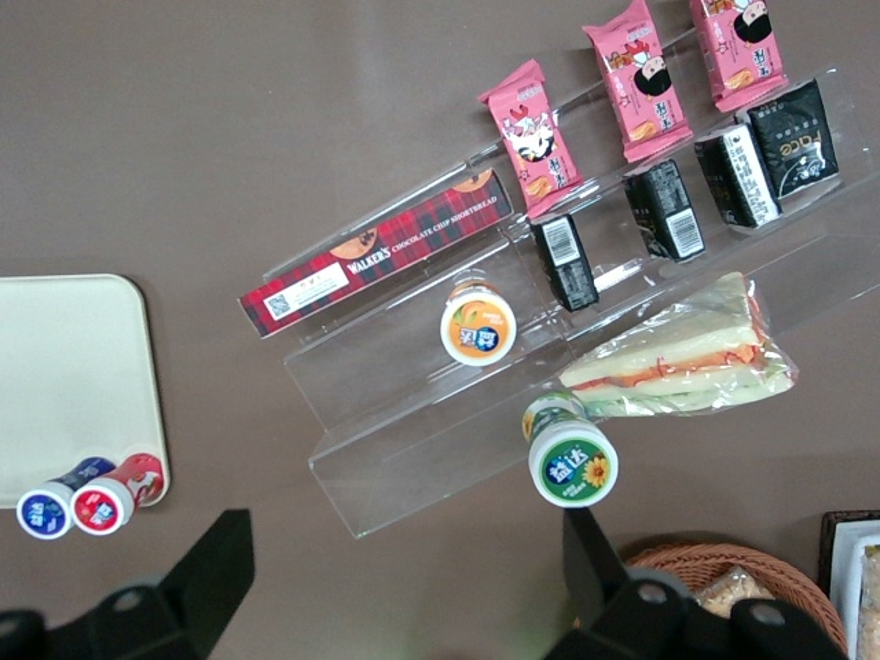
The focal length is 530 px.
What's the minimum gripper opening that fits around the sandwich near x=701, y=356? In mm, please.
72 millimetres
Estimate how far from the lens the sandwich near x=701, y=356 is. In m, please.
0.315 metres
